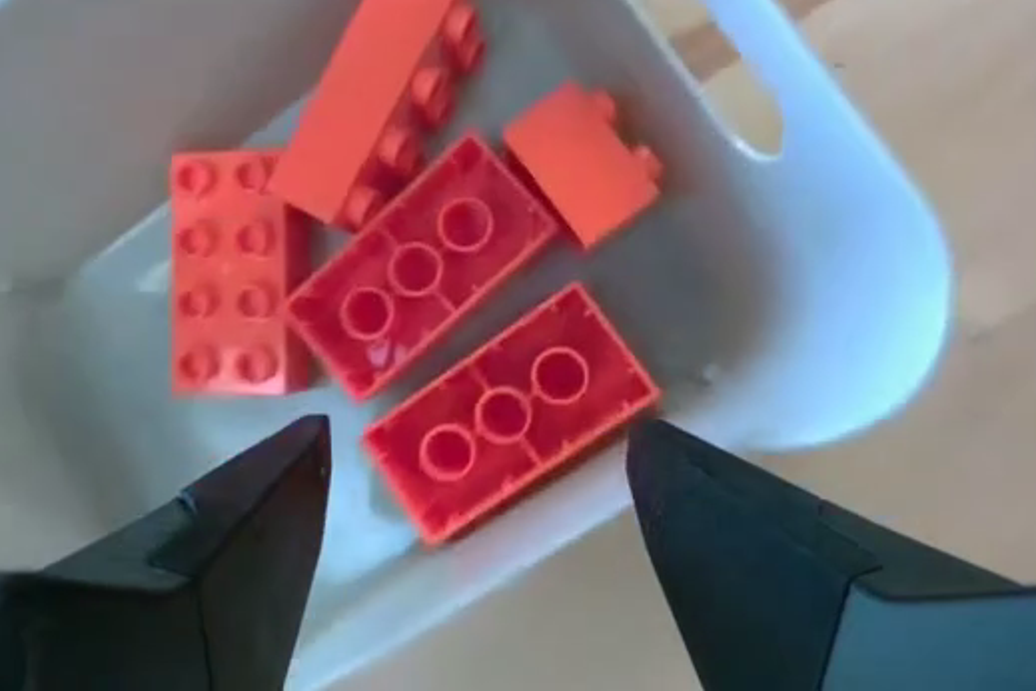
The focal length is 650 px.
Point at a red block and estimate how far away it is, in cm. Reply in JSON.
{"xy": [553, 384], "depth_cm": 15.1}
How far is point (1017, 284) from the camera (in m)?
0.15
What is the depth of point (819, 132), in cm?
9.6
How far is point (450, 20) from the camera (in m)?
0.15
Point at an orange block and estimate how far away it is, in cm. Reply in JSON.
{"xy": [238, 252], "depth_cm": 16.8}
